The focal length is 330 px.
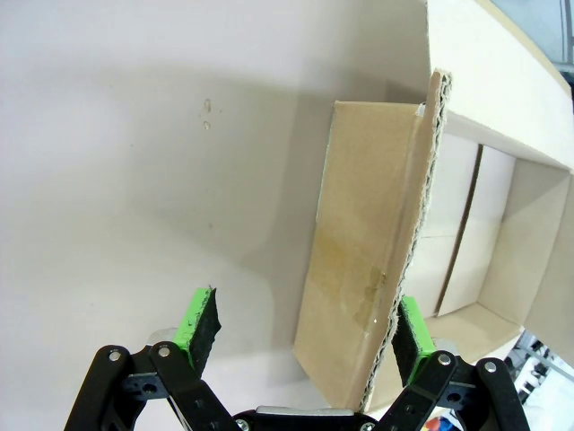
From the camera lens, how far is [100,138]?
7.88 inches

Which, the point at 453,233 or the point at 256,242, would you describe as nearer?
the point at 256,242

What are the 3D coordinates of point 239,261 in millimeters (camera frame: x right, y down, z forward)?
(-41, 36, 275)

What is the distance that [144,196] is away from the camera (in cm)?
22.6

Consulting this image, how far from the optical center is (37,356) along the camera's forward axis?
0.22 m

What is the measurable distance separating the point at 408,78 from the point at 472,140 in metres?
0.11

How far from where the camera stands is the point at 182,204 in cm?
24.0

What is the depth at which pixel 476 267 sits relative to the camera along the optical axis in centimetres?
43.3

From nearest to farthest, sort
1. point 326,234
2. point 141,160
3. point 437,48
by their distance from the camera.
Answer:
point 437,48 < point 141,160 < point 326,234

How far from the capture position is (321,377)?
0.25 meters

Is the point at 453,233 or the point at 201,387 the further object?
the point at 453,233

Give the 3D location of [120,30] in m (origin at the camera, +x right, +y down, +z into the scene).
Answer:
(-0.117, -0.133, 0.181)

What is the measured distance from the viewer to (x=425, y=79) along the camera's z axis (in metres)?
0.30

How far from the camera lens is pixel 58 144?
0.614ft

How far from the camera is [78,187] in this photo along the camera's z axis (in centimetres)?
20.3

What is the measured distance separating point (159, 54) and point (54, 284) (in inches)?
7.72

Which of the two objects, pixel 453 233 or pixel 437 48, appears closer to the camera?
pixel 437 48

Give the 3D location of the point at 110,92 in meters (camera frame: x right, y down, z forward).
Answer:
(-0.124, -0.089, 0.193)

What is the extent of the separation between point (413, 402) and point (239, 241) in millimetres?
211

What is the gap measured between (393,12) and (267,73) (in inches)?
5.86

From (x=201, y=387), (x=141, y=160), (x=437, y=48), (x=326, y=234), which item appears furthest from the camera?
(x=326, y=234)

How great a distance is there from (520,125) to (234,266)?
0.915ft

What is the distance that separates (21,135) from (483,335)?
21.87 inches
